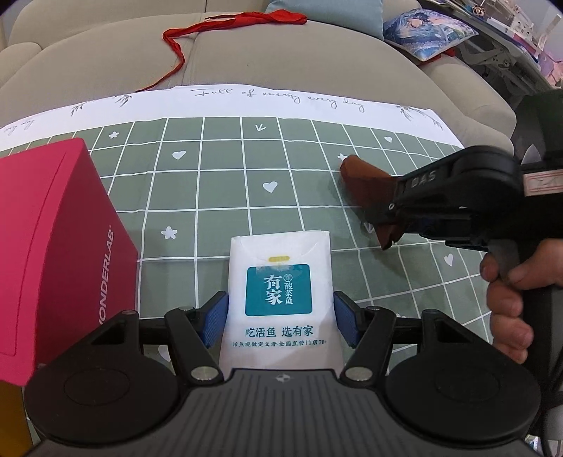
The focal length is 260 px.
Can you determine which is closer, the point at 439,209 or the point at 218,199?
the point at 439,209

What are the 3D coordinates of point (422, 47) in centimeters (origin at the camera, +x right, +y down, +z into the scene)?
(48.4, -64.9, 63.9)

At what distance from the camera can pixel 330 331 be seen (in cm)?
13.0

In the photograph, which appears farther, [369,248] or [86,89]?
[86,89]

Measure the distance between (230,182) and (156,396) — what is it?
0.22 m

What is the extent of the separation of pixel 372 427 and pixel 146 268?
198 mm

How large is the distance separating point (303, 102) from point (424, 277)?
29.2 cm

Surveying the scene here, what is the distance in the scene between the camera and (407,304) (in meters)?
0.22

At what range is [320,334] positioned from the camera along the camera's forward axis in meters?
0.13

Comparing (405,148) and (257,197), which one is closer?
(257,197)

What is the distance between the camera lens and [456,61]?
669mm

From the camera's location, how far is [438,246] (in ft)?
0.86

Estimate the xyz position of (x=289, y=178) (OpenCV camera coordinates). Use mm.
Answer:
(7, -59, 269)

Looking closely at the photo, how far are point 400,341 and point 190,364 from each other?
0.253ft

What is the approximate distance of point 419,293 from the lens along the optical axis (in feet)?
0.74

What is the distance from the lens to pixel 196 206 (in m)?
0.23

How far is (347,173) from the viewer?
0.816ft
